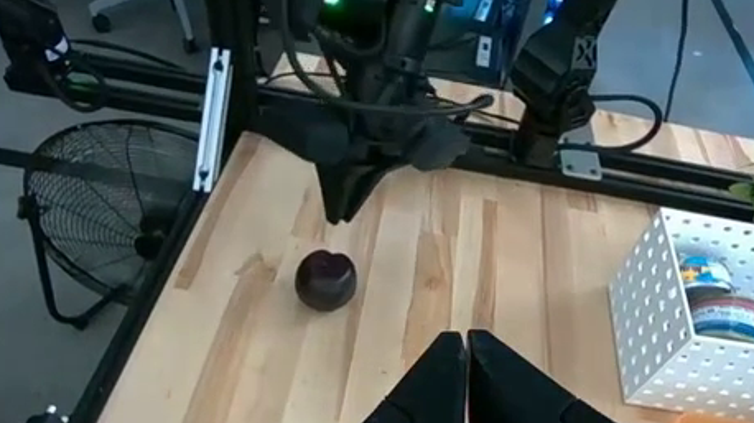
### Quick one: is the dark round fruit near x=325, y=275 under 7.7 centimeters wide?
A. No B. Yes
B

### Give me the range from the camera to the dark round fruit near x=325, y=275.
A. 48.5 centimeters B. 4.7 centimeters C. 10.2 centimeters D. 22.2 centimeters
A

